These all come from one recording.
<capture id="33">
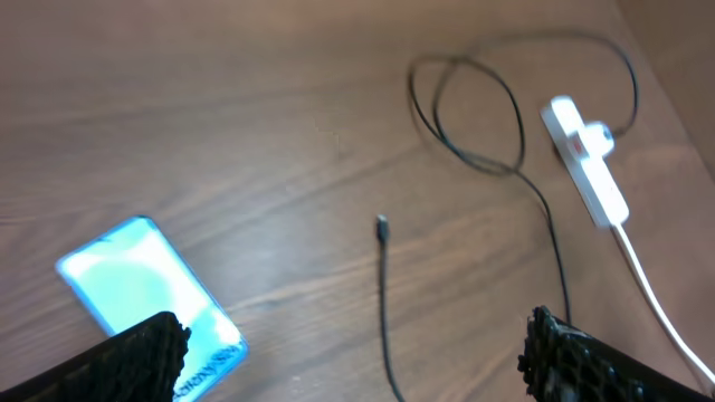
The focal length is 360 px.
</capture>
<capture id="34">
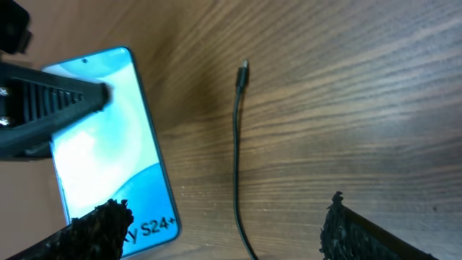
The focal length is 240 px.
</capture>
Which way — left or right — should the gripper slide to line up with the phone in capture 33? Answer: Left.
